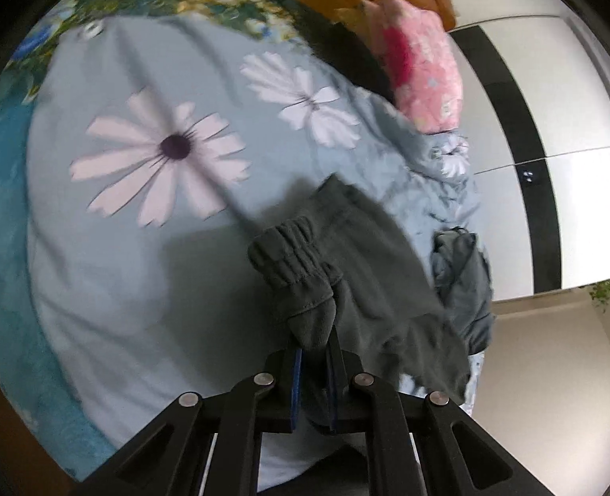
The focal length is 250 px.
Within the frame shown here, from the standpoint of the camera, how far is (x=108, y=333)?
0.367ft

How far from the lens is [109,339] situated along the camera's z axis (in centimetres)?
11.1

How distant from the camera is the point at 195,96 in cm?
19.3

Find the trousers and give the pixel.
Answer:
(377,265)

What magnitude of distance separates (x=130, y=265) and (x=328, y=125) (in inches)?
14.12

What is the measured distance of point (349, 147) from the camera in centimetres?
40.3

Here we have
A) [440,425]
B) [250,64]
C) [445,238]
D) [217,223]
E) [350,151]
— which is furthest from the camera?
[445,238]

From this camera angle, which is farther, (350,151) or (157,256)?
(350,151)

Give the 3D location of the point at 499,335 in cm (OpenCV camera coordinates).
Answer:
(241.8, 102.4, 217.0)

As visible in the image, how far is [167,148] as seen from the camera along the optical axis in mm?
168

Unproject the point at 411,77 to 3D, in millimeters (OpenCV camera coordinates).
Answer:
(237, -394, 418)

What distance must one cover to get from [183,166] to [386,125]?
46.6cm

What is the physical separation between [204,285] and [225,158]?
0.393ft

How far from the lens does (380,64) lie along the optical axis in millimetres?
509

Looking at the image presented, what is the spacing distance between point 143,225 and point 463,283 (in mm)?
631

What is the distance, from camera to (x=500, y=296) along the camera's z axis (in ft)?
4.905

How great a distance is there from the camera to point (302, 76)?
0.352 metres

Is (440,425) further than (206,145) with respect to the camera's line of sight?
No
